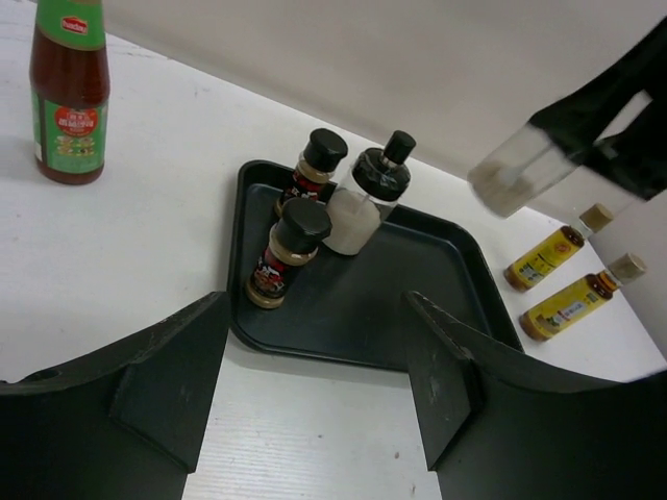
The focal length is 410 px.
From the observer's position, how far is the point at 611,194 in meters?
0.823

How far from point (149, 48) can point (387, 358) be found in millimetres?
542

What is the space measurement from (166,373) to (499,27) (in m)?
0.658

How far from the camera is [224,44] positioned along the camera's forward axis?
0.583 m

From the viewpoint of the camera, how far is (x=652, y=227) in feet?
2.594

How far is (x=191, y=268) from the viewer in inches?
14.17

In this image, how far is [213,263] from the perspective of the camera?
375 millimetres

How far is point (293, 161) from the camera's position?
0.532 meters

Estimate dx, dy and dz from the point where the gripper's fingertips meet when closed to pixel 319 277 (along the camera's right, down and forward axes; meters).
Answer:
(-0.002, 0.006, 0.273)

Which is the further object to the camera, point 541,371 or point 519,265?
point 519,265

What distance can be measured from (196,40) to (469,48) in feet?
1.303

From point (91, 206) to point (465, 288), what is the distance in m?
0.432

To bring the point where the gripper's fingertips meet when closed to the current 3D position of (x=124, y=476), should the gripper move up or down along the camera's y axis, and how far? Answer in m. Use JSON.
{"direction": "down", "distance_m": 0.025}

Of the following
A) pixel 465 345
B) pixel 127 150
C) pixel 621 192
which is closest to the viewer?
pixel 465 345

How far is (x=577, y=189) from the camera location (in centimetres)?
81.1

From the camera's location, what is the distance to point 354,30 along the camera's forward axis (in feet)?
1.874

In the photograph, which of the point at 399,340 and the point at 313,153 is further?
the point at 399,340

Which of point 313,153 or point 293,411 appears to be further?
point 313,153

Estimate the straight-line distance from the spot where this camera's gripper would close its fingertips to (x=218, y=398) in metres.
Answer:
0.190

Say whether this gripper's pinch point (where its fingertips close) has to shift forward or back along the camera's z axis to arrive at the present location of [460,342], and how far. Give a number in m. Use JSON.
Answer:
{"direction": "back", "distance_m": 0.056}

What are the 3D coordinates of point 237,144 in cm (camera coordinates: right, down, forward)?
(-11.0, -13.8, 50.2)

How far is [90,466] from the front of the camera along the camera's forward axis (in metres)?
0.066

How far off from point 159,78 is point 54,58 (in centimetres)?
25.9

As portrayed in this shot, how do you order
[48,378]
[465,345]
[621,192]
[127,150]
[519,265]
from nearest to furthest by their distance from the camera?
[48,378] → [465,345] → [127,150] → [519,265] → [621,192]

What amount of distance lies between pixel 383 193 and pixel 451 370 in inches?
12.67

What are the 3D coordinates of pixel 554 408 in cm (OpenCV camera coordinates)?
(2.8, 1.9, 4.9)

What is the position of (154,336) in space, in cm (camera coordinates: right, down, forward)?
(-4.1, 2.0, 9.8)
